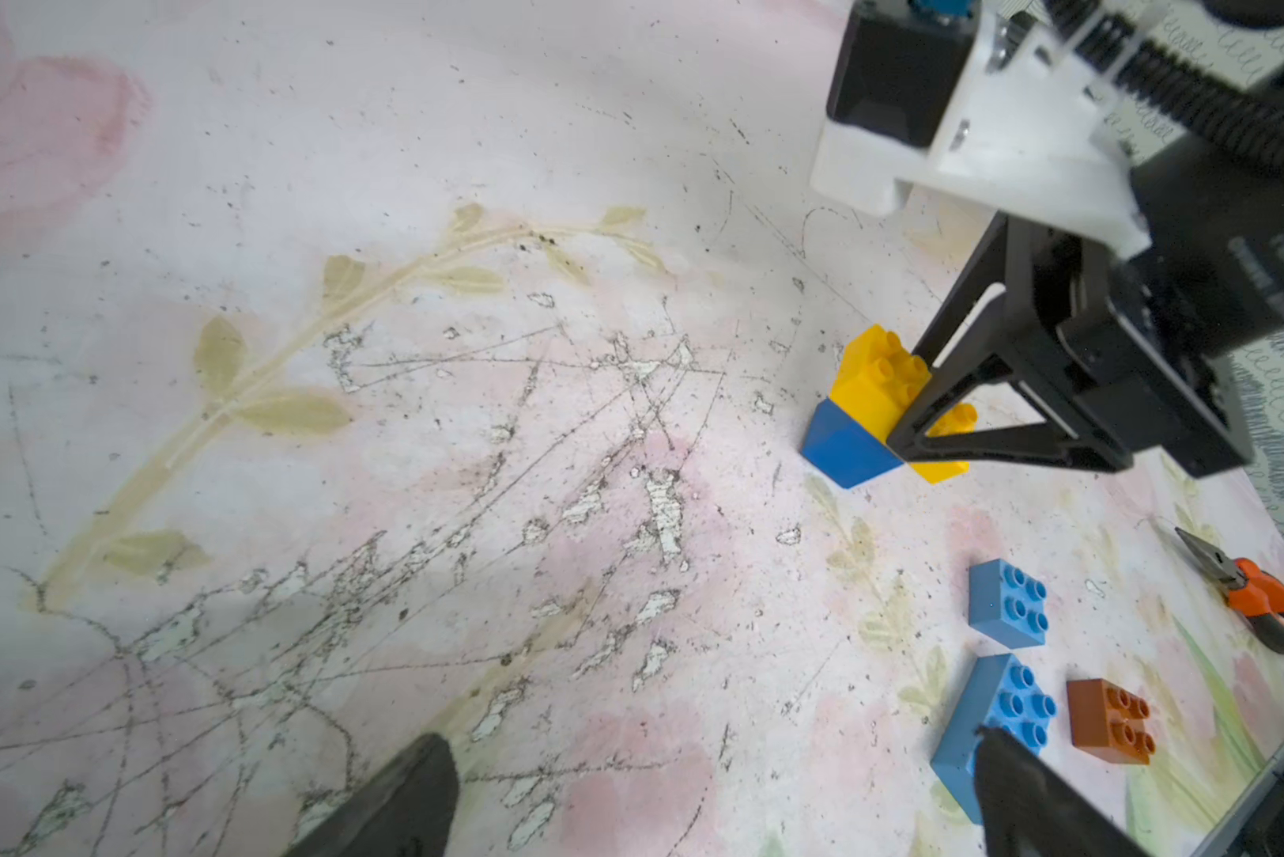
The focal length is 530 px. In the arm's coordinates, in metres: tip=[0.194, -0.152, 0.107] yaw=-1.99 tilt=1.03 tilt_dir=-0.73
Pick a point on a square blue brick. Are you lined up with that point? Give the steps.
Square blue brick: at (1006, 595)
Going straight down, the gripper lands at: (581, 762)
Error right in the picture ≈ 0.203 m
Error up in the picture ≈ 0.068 m
Picture right, in the arm's axes = (cos(yaw), sin(yaw)) = (cos(-1.99), sin(-1.99)) = (-0.407, -0.913)
Picture up, in the arm's axes = (-sin(yaw), cos(yaw)) = (0.913, -0.407)
Move = error right · picture right + error up · picture up = 0.203 · (-0.407, -0.913) + 0.068 · (0.913, -0.407) = (-0.021, -0.213) m
Goal = tip + move = (0.194, -0.152) + (-0.021, -0.213) = (0.173, -0.365) m
Length of the move = √((-0.021)² + (-0.213)²) = 0.214 m
Lined up (within 0.02 m)? 0.214 ≥ 0.02, so no
